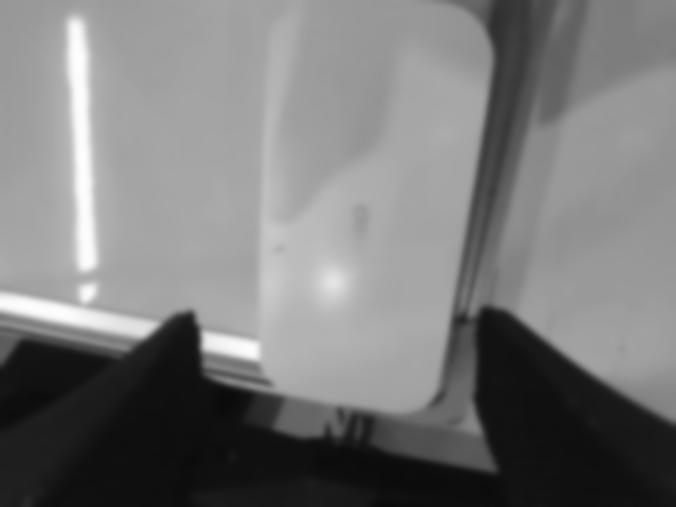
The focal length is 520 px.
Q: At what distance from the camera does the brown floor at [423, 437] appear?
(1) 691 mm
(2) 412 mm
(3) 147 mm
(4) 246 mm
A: 4
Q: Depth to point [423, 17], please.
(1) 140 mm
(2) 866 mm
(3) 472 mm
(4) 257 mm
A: 1
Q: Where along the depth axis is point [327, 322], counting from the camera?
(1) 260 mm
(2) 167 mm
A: 2
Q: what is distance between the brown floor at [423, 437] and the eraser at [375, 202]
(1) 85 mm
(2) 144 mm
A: 2
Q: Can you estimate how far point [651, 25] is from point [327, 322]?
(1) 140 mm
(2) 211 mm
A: 1
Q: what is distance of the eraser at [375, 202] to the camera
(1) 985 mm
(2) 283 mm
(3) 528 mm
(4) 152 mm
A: 4
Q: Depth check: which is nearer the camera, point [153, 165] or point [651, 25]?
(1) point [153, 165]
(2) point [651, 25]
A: 2
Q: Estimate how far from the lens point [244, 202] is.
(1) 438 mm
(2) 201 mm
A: 2
